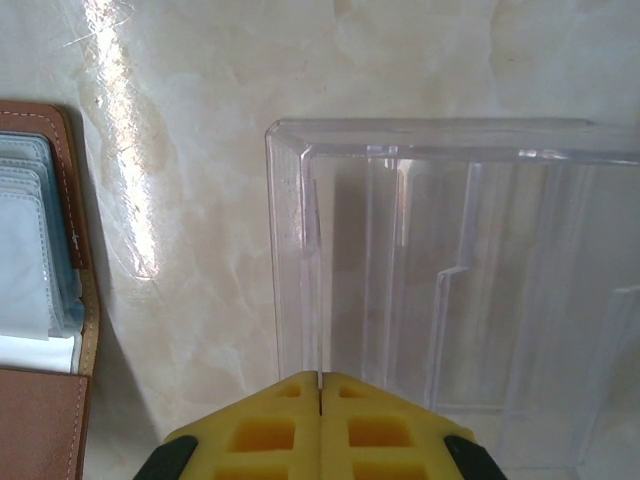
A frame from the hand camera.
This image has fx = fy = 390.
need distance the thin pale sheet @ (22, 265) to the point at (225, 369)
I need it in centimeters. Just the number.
8.0

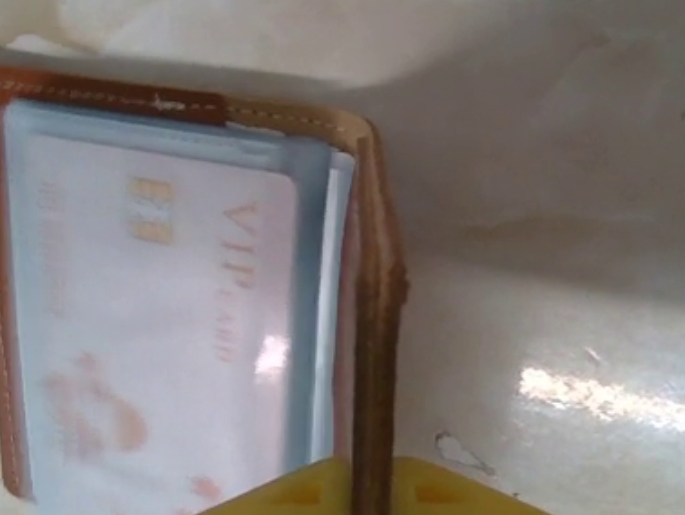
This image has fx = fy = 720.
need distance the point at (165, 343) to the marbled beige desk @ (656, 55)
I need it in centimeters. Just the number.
10.2

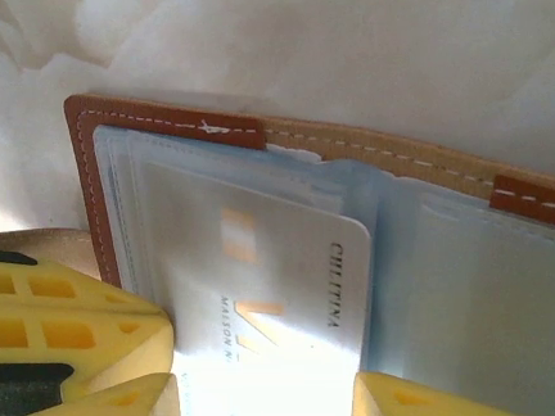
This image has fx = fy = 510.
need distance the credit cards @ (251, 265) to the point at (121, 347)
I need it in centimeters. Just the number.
3.2

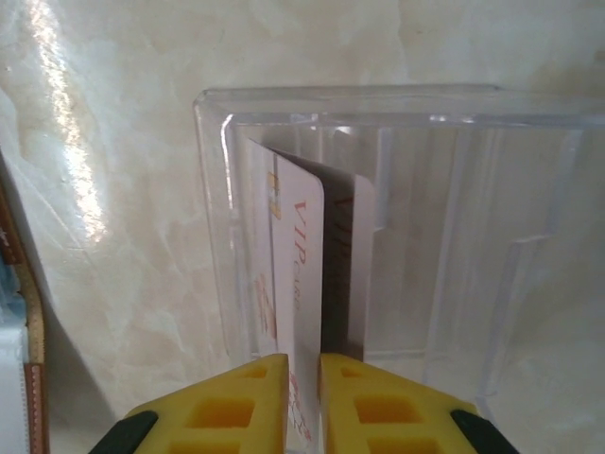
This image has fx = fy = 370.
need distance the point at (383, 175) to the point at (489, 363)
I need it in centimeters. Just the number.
10.0

